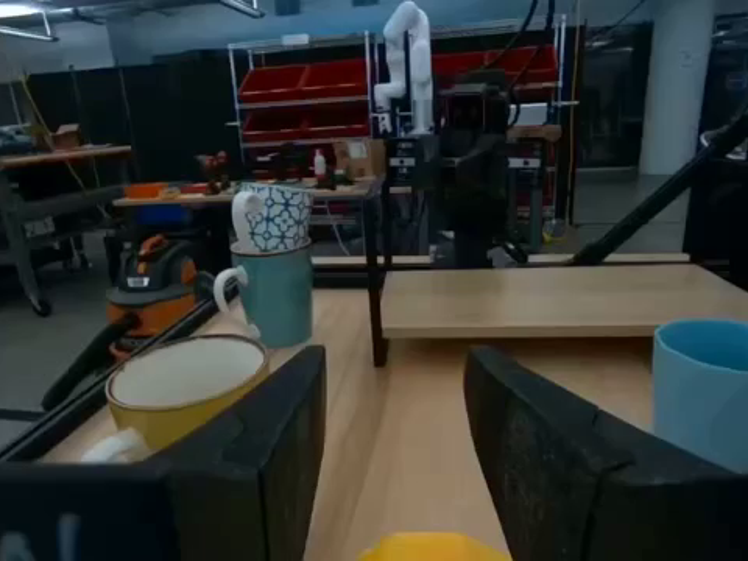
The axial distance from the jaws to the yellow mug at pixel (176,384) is 15.6 centimetres.
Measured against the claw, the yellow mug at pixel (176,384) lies left.
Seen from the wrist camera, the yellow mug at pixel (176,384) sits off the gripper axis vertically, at 9.7 centimetres down.
